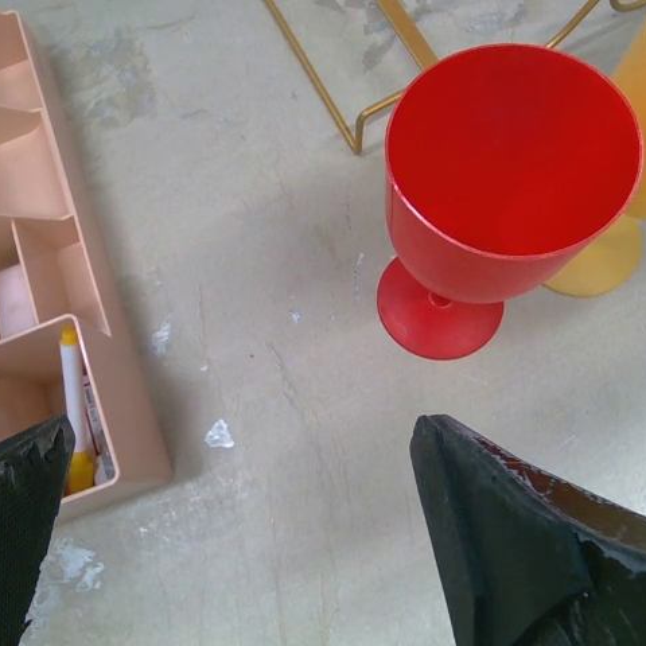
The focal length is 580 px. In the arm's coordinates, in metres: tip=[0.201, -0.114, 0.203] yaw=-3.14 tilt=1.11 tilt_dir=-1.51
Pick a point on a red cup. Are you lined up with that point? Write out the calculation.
Red cup: at (512, 144)
Going straight down, the gripper lands at: (309, 463)
Error right in the picture: about 0.093 m
Error up in the picture: about 0.121 m
Picture right, in the arm's axes = (cos(yaw), sin(yaw)) = (cos(-3.14), sin(-3.14)) = (-1.000, -0.002)
Picture up, in the arm's axes = (-sin(yaw), cos(yaw)) = (0.002, -1.000)
Move = error right * picture right + error up * picture up = 0.093 * (-1.000, -0.002) + 0.121 * (0.002, -1.000) = (-0.093, -0.121) m
Goal = tip + move = (0.201, -0.114) + (-0.093, -0.121) = (0.108, -0.235) m
Distance to move = sqrt((-0.093)^2 + (-0.121)^2) = 0.153 m
Lined up (within 0.02 m)? 0.153 >= 0.02, so no
